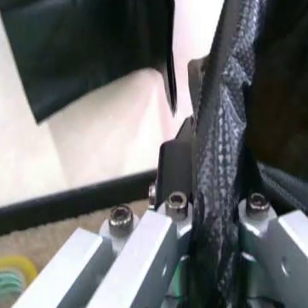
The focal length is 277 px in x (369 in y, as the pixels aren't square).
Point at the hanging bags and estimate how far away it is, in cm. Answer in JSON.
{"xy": [75, 7], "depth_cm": 37.7}
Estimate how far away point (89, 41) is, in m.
0.402
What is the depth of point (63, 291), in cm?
6.6
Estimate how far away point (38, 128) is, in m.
0.470
